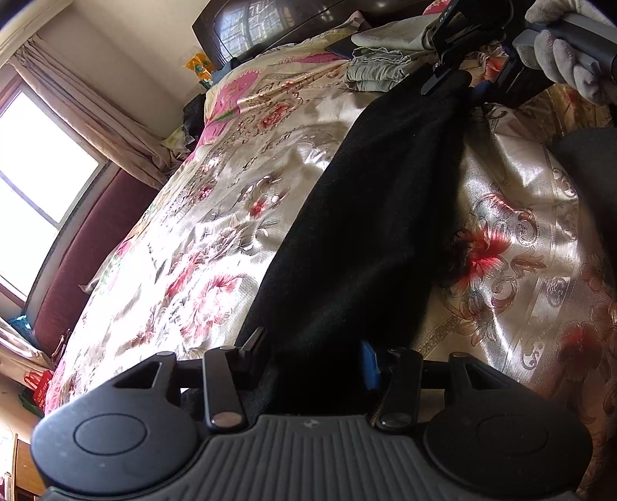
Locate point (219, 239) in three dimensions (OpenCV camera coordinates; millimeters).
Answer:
(-140, -43, 428)

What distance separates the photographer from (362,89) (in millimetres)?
433

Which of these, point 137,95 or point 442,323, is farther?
point 137,95

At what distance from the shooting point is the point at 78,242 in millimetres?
1644

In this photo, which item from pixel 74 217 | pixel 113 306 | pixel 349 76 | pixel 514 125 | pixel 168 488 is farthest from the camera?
pixel 74 217

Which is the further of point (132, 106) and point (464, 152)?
point (132, 106)

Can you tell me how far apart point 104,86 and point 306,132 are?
90.22 inches

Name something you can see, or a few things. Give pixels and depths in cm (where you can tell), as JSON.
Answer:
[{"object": "dark red bench", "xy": [89, 246], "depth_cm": 169.2}, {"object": "window", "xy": [34, 185]}, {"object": "floral bedspread", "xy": [216, 239], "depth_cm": 43.6}, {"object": "dark headboard", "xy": [269, 23], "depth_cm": 89.3}]

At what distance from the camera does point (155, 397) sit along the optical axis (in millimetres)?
63

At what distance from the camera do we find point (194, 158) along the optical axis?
1091mm

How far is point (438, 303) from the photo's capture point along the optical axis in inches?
6.10

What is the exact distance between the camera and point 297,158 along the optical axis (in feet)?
1.367

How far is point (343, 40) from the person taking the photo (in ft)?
2.179

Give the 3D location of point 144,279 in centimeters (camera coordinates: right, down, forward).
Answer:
(-36.6, 2.6, 56.1)

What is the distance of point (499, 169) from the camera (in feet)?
0.564

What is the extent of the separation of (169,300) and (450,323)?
414mm

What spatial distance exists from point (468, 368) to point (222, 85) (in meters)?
1.394

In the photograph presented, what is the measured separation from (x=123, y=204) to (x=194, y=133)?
0.877 m
